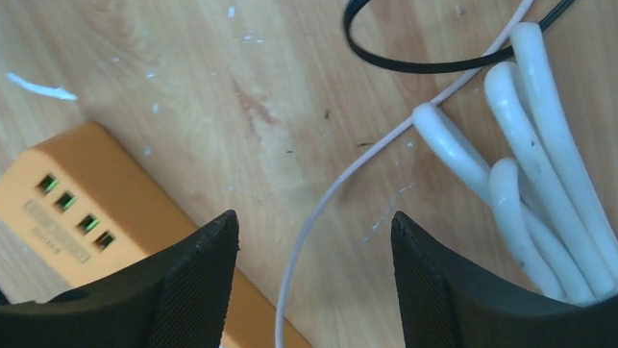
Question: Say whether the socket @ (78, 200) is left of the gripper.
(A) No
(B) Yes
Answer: B

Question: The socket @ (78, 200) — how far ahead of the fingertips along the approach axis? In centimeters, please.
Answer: 1.2 centimeters

